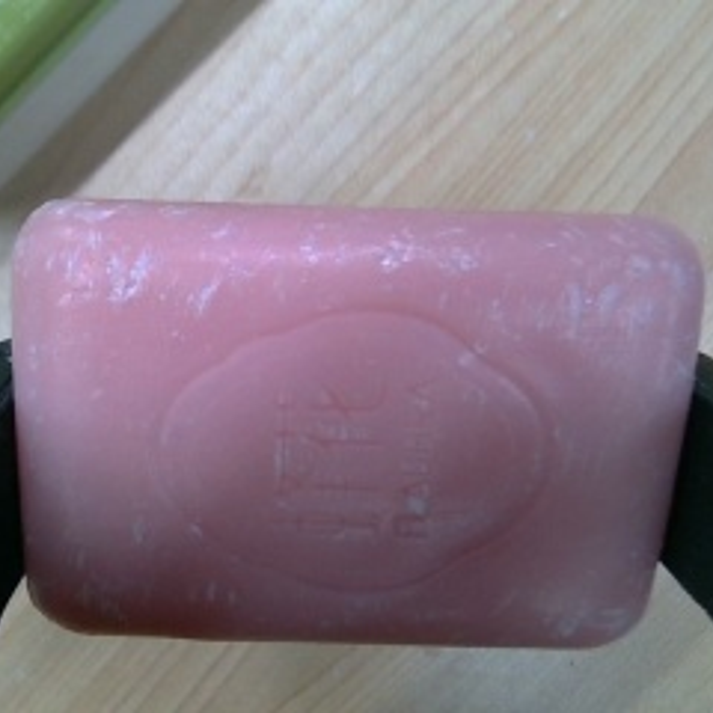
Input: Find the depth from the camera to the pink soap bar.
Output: 6.8 centimetres.
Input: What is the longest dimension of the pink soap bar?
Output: 7.5 centimetres.
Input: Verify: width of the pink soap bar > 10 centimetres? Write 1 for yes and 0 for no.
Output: 0
